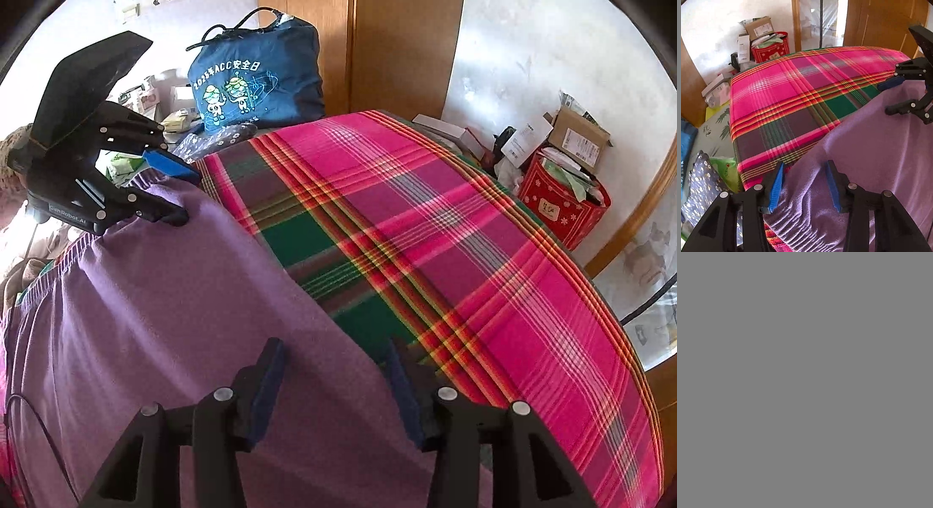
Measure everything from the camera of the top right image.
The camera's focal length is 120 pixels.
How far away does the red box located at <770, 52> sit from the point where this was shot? 70.2 centimeters from the camera.
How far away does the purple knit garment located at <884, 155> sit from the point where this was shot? 12.3 centimeters from the camera.
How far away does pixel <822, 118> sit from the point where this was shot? 15.8 centimeters from the camera.
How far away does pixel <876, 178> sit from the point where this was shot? 10.9 centimeters from the camera.
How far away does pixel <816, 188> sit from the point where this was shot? 10.6 centimeters from the camera.
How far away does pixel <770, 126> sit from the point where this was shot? 15.3 centimeters from the camera.
